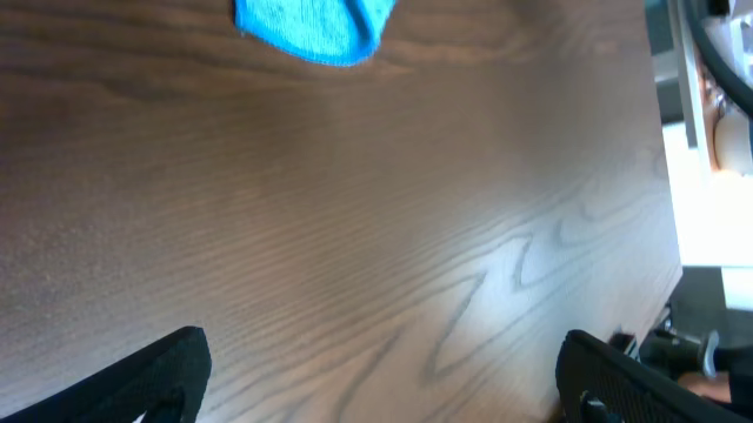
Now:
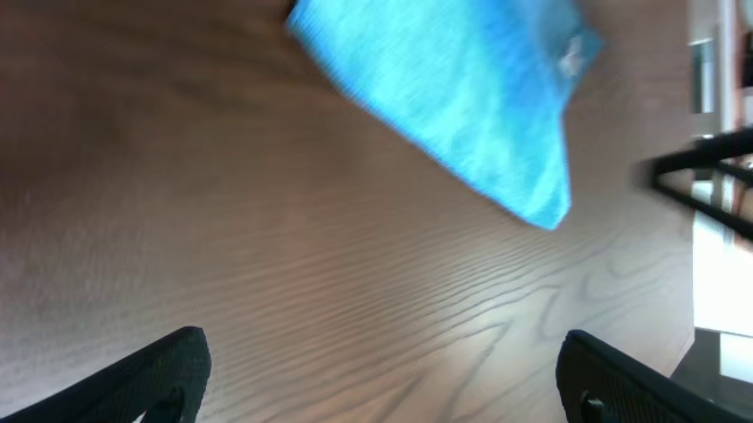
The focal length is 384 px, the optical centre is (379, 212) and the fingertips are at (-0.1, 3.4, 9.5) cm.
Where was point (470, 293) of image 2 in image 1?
[439, 249]
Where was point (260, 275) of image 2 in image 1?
[218, 253]
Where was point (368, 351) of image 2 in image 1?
[341, 313]
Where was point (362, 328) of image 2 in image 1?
[332, 292]
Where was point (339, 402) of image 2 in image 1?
[318, 363]
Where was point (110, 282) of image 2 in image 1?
[70, 273]
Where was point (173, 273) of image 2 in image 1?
[132, 259]
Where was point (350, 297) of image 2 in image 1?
[314, 265]
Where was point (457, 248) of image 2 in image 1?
[418, 208]
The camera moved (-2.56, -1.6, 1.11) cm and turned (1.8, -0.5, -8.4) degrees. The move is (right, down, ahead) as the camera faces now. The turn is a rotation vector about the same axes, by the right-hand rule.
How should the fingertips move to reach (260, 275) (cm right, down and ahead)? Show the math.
Match in image 1: (218, 253)
Lens distortion: small
With the camera's turn undone = (218, 253) rotated by (-1.8, 0.5, 8.4) degrees = (216, 241)
Parallax in x = 216 - 260 = -44 px
Pixels from centre = 216 - 379 = -163 px
Depth = (focal length * move right - pixels from centre * move ahead) / parallax = (384 * (-2.56) - (-163) * 1.11) / (-44) = (-983.04 - (-180.93)) / (-44) = -802.11 / (-44) = 18.2 cm
Right of the camera = (x - centre x) * depth / focal length = (260 - 379) * 18.2 / 384 = -5.6 cm
Down from the camera = (y - centre y) * depth / focal length = (275 - 212) * 18.2 / 384 = 3.0 cm
From the fingertips = (right, down, depth) - fingertips = (-5.6, 3.0, 18.2) - (-0.1, 3.4, 9.5) = (-5.5, -0.4, 8.7) cm
Is that point where the fingertips would close? no
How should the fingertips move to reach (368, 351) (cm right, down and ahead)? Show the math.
Match in image 1: (341, 313)
Lens distortion: small
With the camera's turn undone = (341, 313) rotated by (-1.8, 0.5, 8.4) degrees = (329, 319)
Parallax in x = 329 - 368 = -39 px
Pixels from centre = 329 - 379 = -50 px
Depth = (focal length * move right - pixels from centre * move ahead) / parallax = (384 * (-2.56) - (-50) * 1.11) / (-39) = (-983.04 - (-55.5)) / (-39) = -927.54 / (-39) = 23.8 cm
Right of the camera = (x - centre x) * depth / focal length = (368 - 379) * 23.8 / 384 = -0.7 cm
Down from the camera = (y - centre y) * depth / focal length = (351 - 212) * 23.8 / 384 = 8.6 cm
From the fingertips = (right, down, depth) - fingertips = (-0.7, 8.6, 23.8) - (-0.1, 3.4, 9.5) = (-0.6, 5.2, 14.3) cm
Is that point where the fingertips would close? no
